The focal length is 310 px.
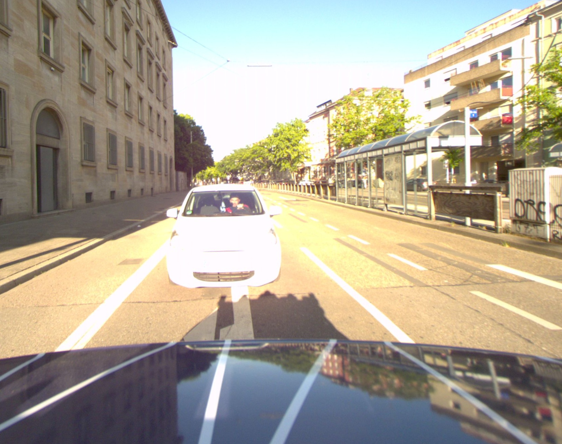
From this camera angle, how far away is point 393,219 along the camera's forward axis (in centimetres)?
1168

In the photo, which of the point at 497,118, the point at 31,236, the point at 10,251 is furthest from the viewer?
the point at 497,118

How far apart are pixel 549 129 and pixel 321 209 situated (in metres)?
27.1

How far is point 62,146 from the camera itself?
1218 centimetres

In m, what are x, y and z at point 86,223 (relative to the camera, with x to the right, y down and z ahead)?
(-7.45, 0.08, 10.84)

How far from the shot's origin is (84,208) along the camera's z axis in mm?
14189

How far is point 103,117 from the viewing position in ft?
52.7

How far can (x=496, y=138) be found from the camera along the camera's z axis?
117 feet

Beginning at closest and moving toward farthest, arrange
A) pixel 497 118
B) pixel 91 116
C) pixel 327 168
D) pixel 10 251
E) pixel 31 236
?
pixel 10 251
pixel 31 236
pixel 91 116
pixel 497 118
pixel 327 168

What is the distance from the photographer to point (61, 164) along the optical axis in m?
12.3

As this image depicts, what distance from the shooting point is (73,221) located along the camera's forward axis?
1105 centimetres

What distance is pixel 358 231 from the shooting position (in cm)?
1008

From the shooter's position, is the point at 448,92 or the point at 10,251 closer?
the point at 10,251

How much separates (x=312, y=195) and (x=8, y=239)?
19.7 metres

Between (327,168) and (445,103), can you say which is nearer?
(445,103)

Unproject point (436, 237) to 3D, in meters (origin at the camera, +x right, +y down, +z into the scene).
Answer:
(3.80, 0.33, 8.83)

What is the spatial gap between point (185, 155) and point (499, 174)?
134 feet

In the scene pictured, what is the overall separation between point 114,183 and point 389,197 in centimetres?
1565

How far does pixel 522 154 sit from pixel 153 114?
35469 millimetres

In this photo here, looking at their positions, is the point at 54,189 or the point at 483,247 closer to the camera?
the point at 483,247

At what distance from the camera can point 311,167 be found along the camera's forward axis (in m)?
71.4

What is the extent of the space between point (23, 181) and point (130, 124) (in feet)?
42.1

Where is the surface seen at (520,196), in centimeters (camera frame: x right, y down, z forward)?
(491, -61, 752)
